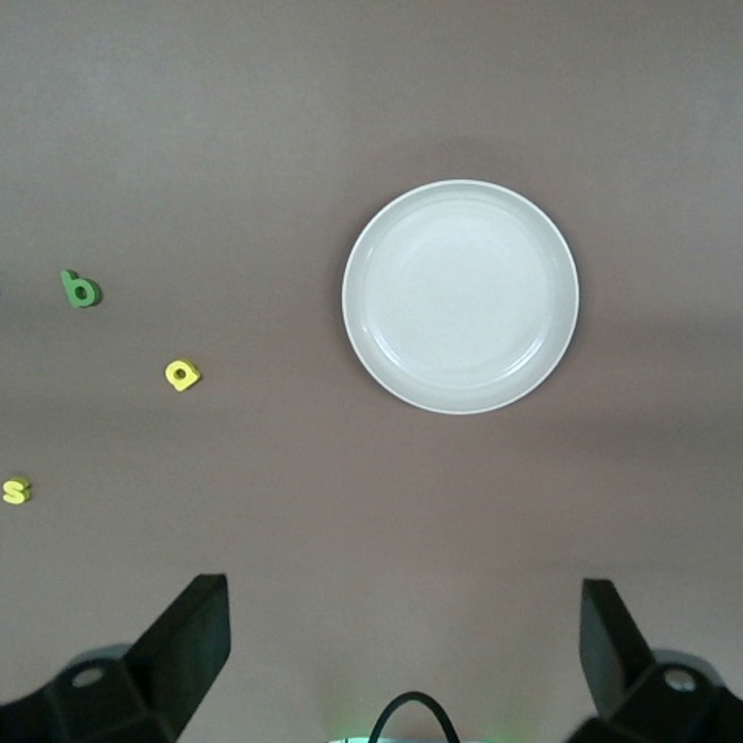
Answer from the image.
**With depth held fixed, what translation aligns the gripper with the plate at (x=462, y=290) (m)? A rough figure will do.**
0.02 right; 0.09 up

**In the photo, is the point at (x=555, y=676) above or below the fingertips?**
below

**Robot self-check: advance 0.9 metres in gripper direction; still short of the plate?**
nope

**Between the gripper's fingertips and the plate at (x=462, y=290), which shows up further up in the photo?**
the plate at (x=462, y=290)

